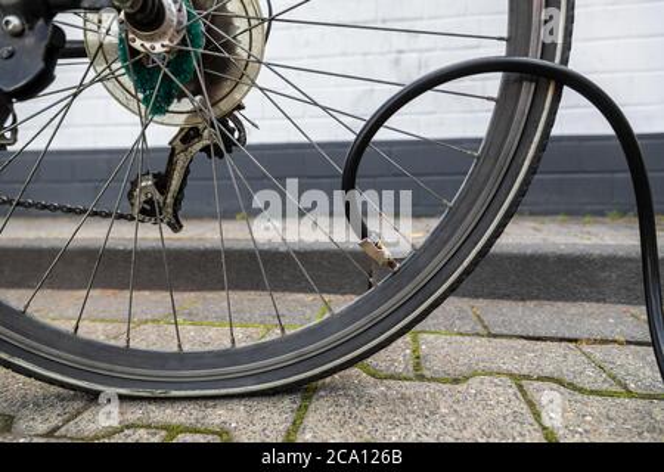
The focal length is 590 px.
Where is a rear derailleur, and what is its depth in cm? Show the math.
Position in the image: (176, 174)
Edges: (137, 219), (233, 114)
Size in pixels = sqrt((233 - 137)^2 + (219 - 114)^2) = 142 px
Actual size: about 12.8 cm
Distance from the camera = focal length * actual size / size in pixels = 590 * 12.8 / 142 = 53.2 cm
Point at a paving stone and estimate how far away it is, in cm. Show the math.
Position in the image: (416, 410)
Edges: (310, 410), (531, 416)
Size in pixels = sqrt((531 - 310)^2 + (416 - 410)^2) = 221 px
Actual size: about 18.2 cm
Distance from the camera = focal length * actual size / size in pixels = 590 * 18.2 / 221 = 48.6 cm
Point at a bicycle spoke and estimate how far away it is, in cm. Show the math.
Position in the image: (368, 27)
Edges: (217, 15), (506, 39)
Size in pixels = sqrt((506 - 217)^2 + (39 - 15)^2) = 290 px
Actual size: about 24.3 cm
Distance from the camera = focal length * actual size / size in pixels = 590 * 24.3 / 290 = 49.4 cm
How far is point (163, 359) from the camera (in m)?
0.506
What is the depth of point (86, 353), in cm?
50.2
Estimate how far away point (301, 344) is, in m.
0.492
